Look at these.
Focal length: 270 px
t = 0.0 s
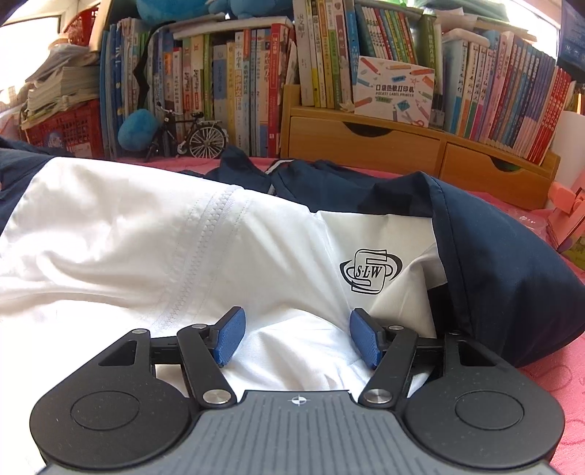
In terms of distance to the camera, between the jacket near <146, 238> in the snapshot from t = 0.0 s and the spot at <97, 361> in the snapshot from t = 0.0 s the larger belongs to the jacket near <146, 238> in the snapshot from t = 0.0 s.
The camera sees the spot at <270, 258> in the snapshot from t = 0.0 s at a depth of 13.9 centimetres.
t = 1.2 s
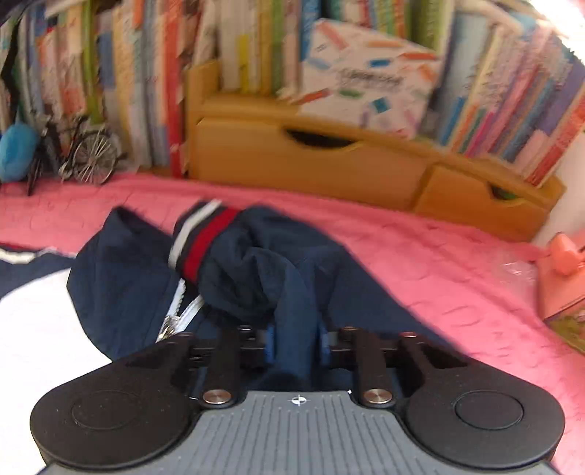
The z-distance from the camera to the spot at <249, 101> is 22.9 centimetres.
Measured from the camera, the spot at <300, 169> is 25.0 centimetres away.
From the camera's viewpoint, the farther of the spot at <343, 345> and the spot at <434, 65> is the spot at <434, 65>.
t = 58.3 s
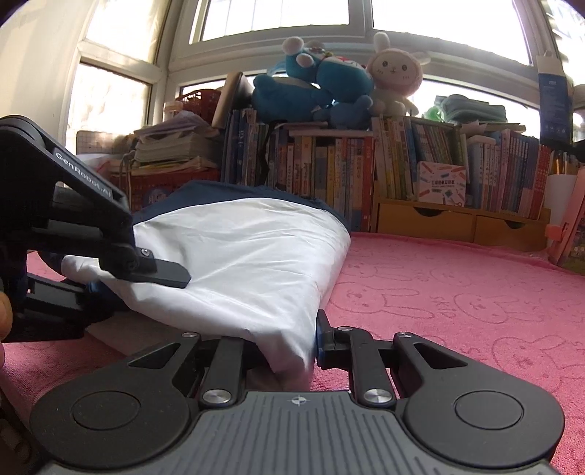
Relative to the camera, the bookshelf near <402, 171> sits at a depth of 61.3 centimetres.
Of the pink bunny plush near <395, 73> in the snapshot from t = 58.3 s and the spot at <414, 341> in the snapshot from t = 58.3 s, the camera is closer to the spot at <414, 341> in the snapshot from t = 58.3 s.
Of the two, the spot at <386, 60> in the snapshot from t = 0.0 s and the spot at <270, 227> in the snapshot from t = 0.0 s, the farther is the spot at <386, 60> in the snapshot from t = 0.0 s.
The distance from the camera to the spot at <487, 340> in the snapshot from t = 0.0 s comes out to 7.8 centimetres.
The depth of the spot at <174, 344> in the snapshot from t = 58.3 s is 8.0 centimetres.
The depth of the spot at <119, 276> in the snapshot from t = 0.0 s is 13.6 centimetres.
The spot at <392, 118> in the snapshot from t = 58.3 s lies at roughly 59.1 centimetres from the camera.
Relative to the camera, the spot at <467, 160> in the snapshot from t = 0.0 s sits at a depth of 34.7 centimetres.
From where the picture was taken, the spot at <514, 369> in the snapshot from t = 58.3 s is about 13.2 centimetres away.
